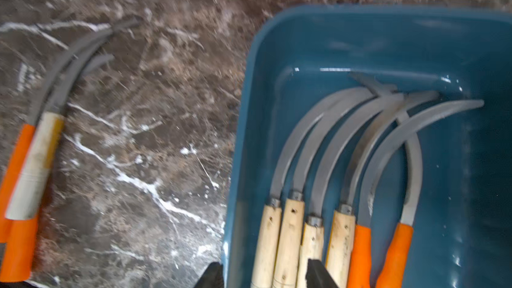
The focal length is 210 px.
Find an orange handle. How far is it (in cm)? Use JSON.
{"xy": [388, 285], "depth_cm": 20.4}
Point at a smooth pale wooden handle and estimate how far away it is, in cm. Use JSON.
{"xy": [289, 243], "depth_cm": 21.2}
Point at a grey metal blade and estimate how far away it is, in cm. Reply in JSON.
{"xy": [447, 108], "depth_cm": 20.9}
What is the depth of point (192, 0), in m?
0.279
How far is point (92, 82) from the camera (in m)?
0.284
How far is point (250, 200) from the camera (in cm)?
21.2
